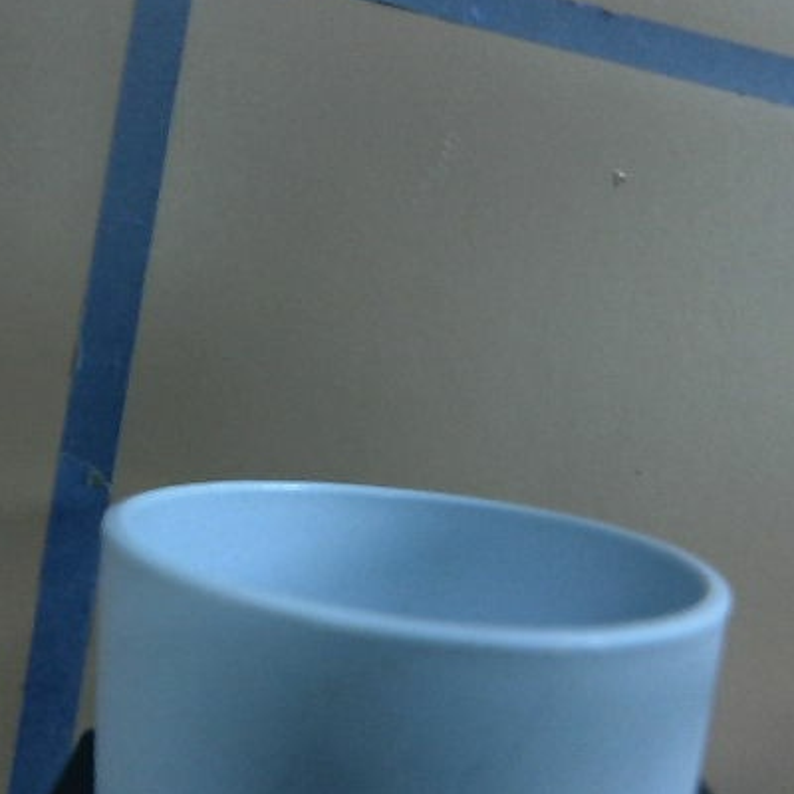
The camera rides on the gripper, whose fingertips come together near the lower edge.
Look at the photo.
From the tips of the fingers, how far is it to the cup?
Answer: roughly 6.5 centimetres
